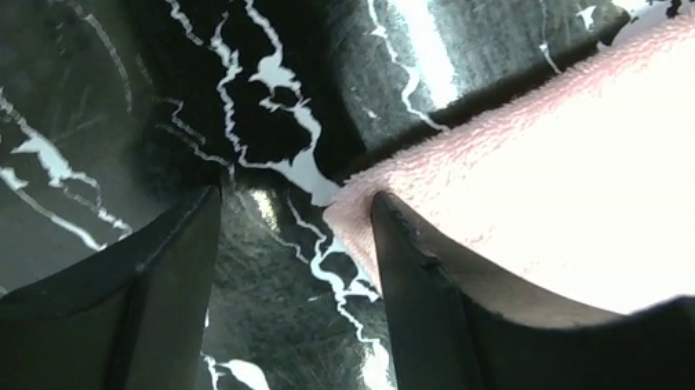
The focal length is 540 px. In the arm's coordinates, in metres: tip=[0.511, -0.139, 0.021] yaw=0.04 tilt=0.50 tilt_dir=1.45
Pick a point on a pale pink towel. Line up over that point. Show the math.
Pale pink towel: pixel (596, 186)
Going straight down, the gripper lands at: (294, 194)
Offset right in the picture: about 0.084 m
Offset up in the picture: about 0.005 m
Picture right, in the arm's axes = (cos(yaw), sin(yaw)) = (cos(0.04), sin(0.04)) = (0.999, 0.040)
Picture up, in the arm's axes = (-sin(yaw), cos(yaw)) = (-0.040, 0.999)
Move = offset right * picture right + offset up * picture up = 0.084 * (0.999, 0.040) + 0.005 * (-0.040, 0.999) = (0.084, 0.008) m
Target = tip + move = (0.511, -0.139) + (0.084, 0.008) = (0.595, -0.131) m
Distance to move = sqrt(0.084^2 + 0.008^2) = 0.084 m
Lined up to begin with (within 0.02 m)? 0.084 >= 0.02, so no
